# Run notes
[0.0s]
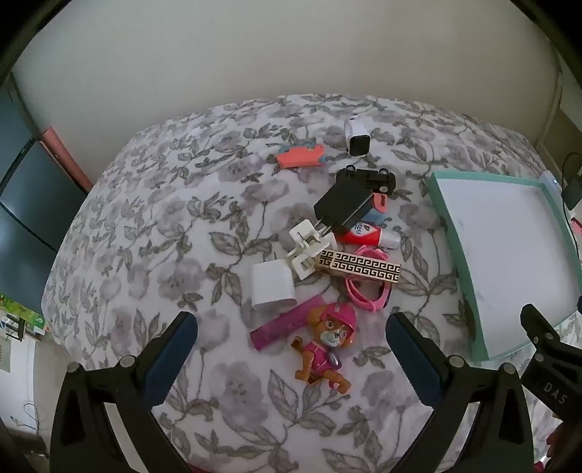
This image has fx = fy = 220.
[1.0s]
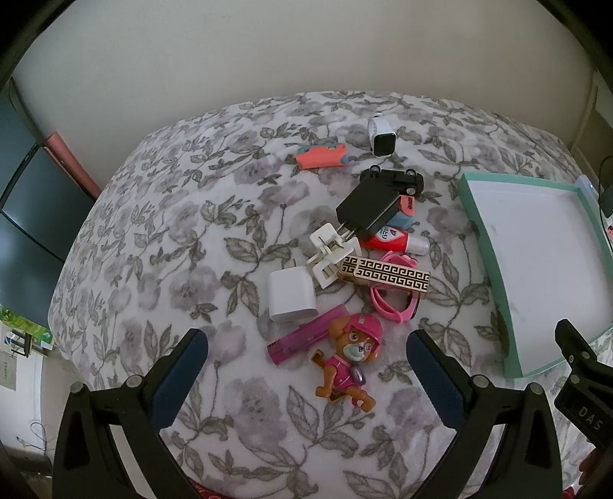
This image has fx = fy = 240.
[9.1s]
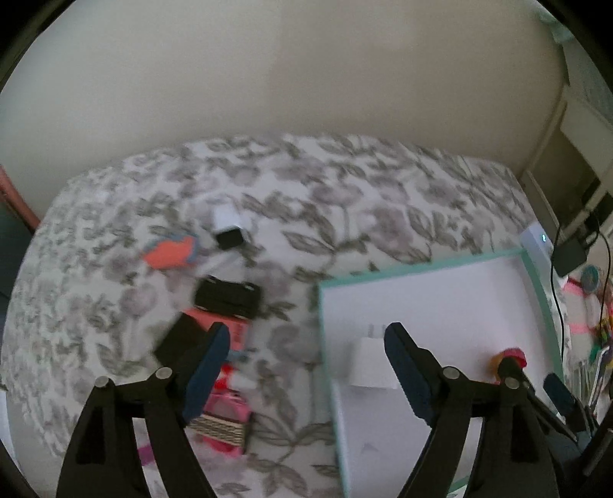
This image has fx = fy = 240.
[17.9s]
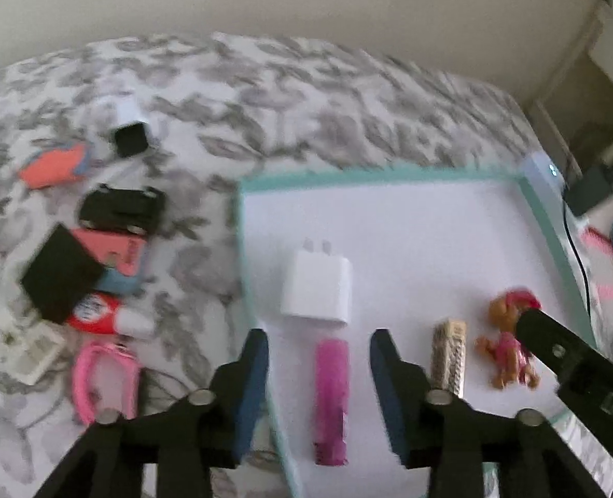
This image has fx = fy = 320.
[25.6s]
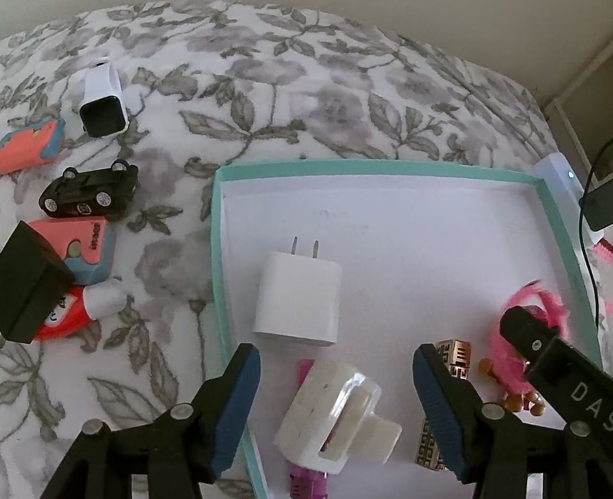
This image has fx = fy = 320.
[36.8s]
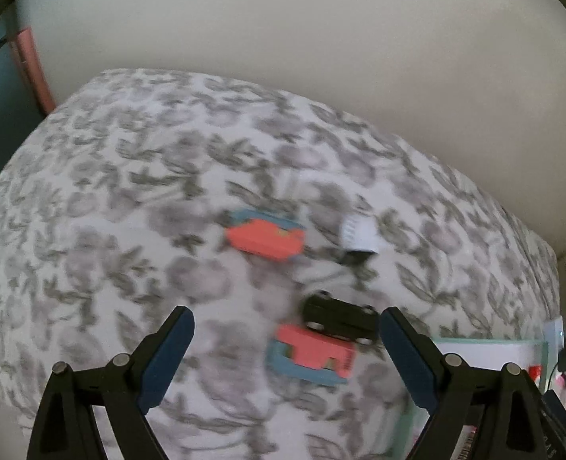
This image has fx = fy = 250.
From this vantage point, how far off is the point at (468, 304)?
223 mm.
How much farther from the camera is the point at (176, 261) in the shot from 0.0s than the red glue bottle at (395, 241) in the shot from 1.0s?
59 mm.
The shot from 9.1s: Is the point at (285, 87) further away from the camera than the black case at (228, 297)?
Yes.
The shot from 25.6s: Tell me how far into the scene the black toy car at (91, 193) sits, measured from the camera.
154 mm.
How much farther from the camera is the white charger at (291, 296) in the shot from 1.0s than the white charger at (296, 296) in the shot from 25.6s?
47 mm.
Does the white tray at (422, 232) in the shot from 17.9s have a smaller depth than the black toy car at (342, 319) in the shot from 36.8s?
No.
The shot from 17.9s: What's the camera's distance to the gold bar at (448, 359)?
181 mm.
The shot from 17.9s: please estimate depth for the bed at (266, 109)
286 mm.
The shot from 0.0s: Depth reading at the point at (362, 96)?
393 mm.
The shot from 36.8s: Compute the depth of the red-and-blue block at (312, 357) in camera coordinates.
176 mm.
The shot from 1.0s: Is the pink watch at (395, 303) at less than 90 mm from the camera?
No.
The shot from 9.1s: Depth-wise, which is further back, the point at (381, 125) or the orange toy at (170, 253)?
The point at (381, 125).
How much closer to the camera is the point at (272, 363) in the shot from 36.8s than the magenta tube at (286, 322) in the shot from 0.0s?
28 mm.
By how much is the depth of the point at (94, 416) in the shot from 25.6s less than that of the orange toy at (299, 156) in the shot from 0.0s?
164 mm.
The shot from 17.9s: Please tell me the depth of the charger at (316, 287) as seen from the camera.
184 mm.
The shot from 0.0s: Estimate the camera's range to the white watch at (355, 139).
266 mm.
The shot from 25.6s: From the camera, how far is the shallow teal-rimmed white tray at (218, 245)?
155 mm.
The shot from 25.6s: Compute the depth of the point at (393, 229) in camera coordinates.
208 mm.
